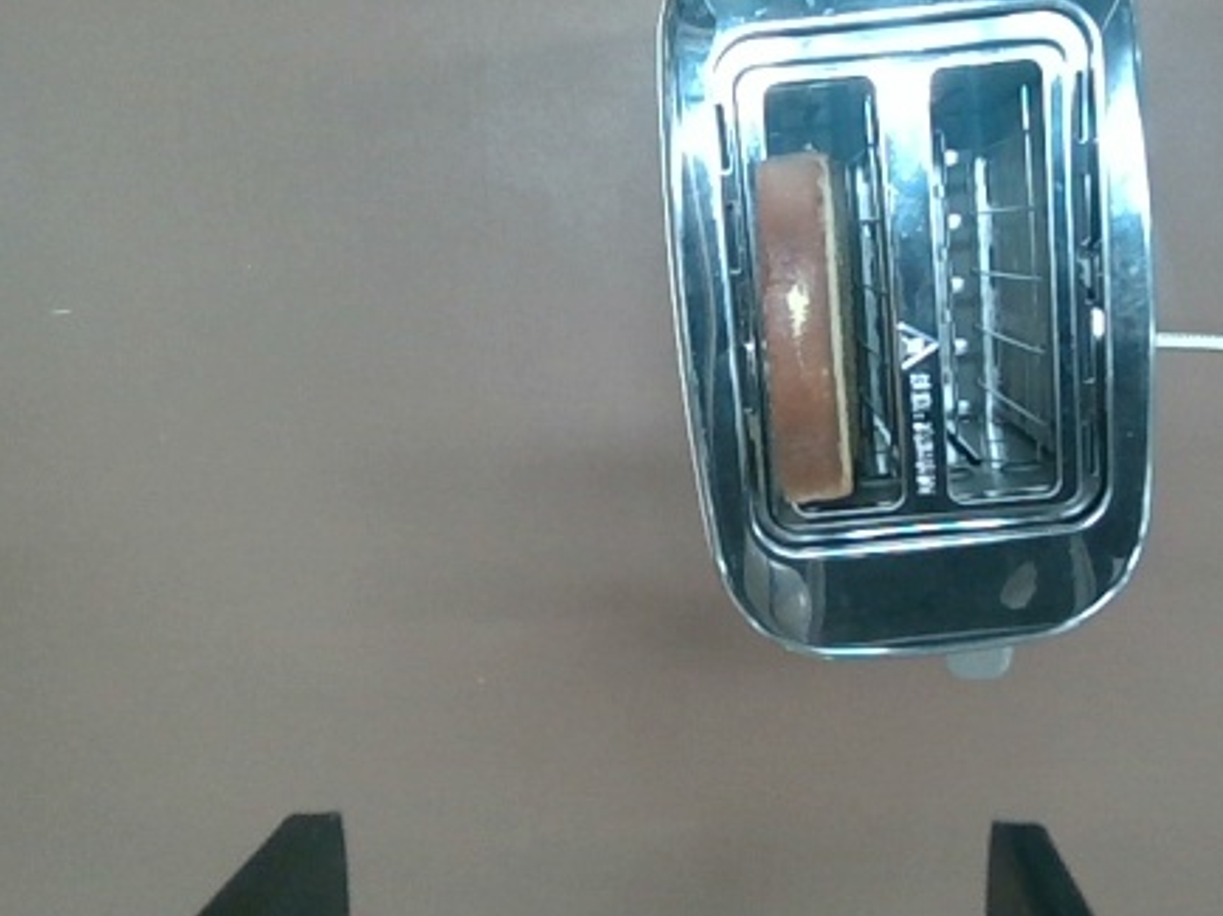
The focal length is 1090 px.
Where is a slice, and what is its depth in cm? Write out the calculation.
Pixel: (801, 333)
Opposite edges: (788, 157), (815, 502)
Apparent size = sqrt((815 - 788)**2 + (502 - 157)**2) = 346 px
Actual size ~ 10.0 cm
Depth = focal length * actual size / apparent size = 1090 * 10.0 / 346 = 31.5 cm
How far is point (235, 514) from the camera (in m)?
0.56
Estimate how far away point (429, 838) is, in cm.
59.0
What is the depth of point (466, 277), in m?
0.53
